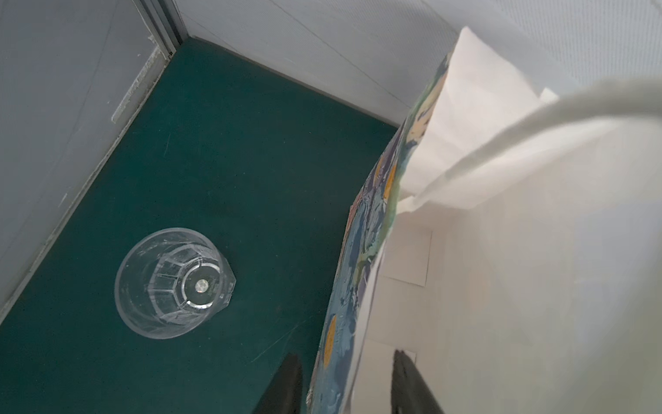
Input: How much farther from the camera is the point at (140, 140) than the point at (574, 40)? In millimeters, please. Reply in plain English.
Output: My estimate is 146 millimeters.
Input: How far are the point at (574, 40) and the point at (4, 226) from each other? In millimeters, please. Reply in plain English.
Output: That's roughly 564 millimeters.
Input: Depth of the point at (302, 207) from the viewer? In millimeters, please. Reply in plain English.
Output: That's 366 millimeters.
